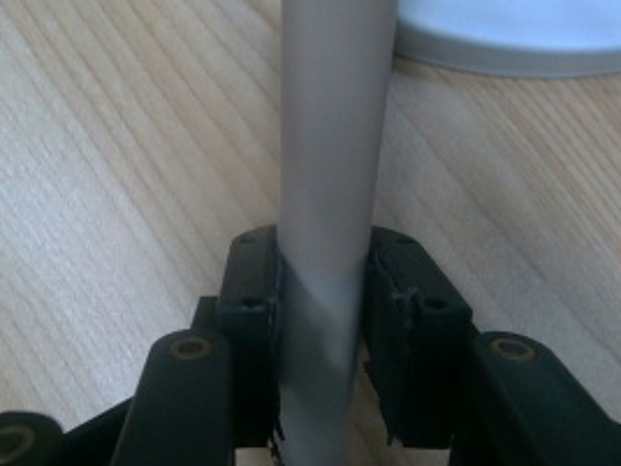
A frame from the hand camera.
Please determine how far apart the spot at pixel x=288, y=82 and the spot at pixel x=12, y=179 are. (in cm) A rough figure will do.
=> 7 cm
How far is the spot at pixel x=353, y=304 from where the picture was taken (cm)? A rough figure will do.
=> 9 cm
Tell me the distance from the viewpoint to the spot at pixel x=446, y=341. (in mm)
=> 74 mm
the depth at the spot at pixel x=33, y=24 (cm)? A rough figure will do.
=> 11 cm
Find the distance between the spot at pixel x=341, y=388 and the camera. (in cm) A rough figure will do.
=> 9 cm
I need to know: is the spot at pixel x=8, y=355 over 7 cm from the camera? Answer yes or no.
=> yes
